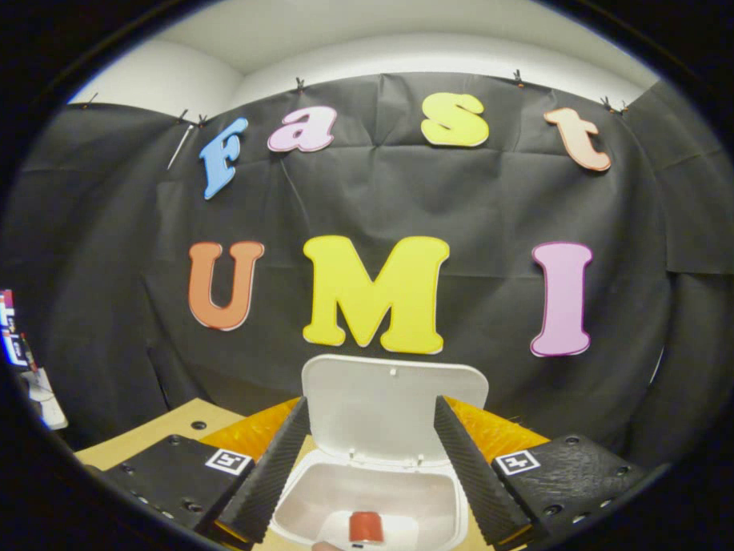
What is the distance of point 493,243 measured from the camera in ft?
1.75

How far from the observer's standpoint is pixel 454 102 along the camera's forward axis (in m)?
0.56

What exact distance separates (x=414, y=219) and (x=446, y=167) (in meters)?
0.18

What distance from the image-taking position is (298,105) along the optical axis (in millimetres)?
681

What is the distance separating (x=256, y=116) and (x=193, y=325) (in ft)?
2.90

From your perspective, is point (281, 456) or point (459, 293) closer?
point (281, 456)

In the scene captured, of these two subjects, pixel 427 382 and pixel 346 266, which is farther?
pixel 346 266

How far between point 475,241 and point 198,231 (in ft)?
2.84

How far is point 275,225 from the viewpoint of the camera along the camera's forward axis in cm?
66.7

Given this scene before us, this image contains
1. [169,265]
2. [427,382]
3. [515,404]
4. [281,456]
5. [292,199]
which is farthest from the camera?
[169,265]

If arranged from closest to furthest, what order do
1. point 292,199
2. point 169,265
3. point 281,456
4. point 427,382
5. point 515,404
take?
point 281,456 → point 427,382 → point 515,404 → point 292,199 → point 169,265

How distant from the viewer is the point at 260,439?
0.283 ft

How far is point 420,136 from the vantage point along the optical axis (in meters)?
0.59

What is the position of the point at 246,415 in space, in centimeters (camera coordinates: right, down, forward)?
(-41.3, 52.0, 66.3)

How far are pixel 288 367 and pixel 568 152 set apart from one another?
40.13 inches

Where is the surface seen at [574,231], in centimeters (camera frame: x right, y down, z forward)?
(49.3, -13.1, 45.4)

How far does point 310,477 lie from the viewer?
8.48 inches

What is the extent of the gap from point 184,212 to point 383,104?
2.678 feet

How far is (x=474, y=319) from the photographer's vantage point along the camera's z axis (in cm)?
53.3

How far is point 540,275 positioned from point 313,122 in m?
0.81

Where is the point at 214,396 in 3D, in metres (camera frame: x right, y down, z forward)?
(-0.552, 0.479, 0.695)

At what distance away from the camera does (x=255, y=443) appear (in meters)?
0.08

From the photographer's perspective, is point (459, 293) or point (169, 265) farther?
point (169, 265)
